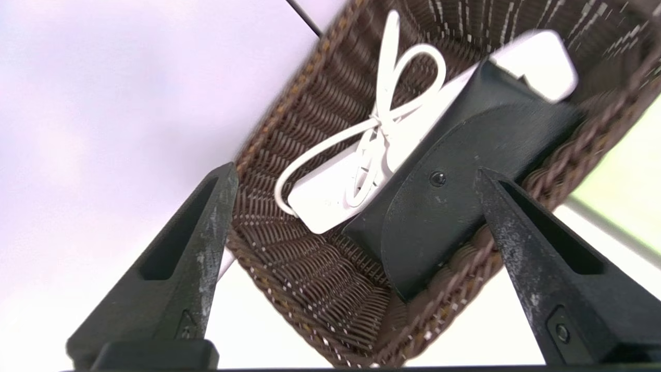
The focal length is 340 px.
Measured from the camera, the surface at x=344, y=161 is 27.4 centimetres away.
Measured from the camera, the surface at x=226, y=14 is 21.6 centimetres away.
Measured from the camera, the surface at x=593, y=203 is 26.0 centimetres away.
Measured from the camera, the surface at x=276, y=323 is 37.2 centimetres away.
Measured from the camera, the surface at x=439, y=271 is 22.8 centimetres away.
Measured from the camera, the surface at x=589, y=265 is 8.0 centimetres away.
